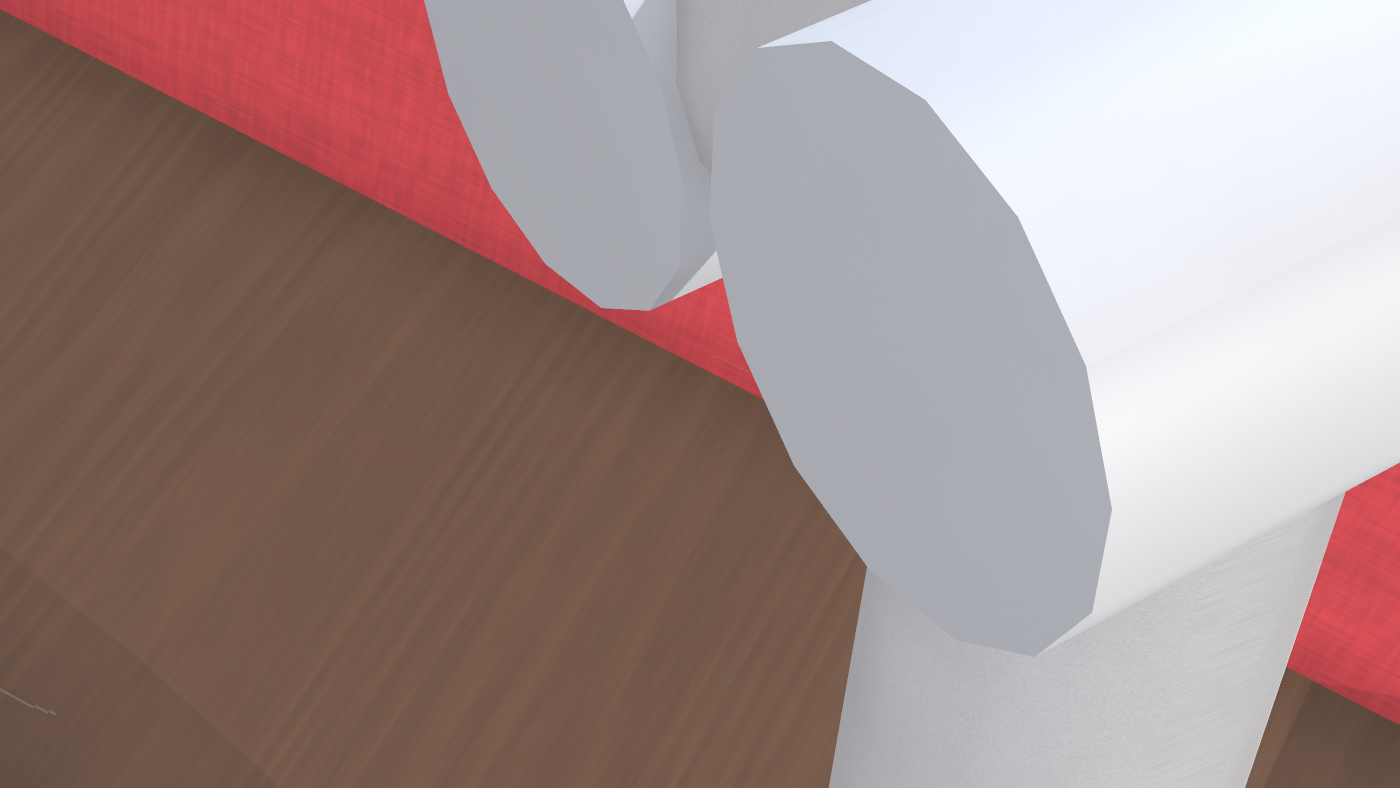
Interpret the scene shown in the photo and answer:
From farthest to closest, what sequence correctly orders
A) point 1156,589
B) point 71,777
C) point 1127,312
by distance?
1. point 71,777
2. point 1156,589
3. point 1127,312

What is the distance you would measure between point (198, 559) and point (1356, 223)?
1.996 feet

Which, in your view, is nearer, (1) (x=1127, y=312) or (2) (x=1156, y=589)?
(1) (x=1127, y=312)

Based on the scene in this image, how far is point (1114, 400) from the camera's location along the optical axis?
17.83 inches

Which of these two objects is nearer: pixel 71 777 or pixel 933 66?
pixel 933 66

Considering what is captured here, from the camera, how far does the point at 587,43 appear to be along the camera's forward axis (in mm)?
644

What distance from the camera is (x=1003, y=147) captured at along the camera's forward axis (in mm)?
454

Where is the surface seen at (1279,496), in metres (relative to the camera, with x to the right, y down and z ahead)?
(0.085, 0.015, 0.485)

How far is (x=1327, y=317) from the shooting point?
0.47 m

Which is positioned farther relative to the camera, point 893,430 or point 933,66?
point 893,430

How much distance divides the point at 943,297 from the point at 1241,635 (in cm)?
10.2

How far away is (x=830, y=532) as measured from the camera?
1062 mm

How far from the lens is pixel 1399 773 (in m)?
1.05

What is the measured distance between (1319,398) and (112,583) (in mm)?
603

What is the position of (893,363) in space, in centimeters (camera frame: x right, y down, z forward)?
(2.9, -0.5, 49.5)

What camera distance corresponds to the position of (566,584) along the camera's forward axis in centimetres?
103.6

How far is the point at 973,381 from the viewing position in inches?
18.75

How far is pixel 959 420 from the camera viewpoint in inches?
19.07

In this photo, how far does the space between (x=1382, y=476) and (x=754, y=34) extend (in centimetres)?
43.7

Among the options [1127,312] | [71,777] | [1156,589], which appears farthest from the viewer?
[71,777]

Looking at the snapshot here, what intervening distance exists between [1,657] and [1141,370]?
60.7 cm

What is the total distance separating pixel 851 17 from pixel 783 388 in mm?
69

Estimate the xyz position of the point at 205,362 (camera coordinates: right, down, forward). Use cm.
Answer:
(-15.9, -1.0, 105.9)
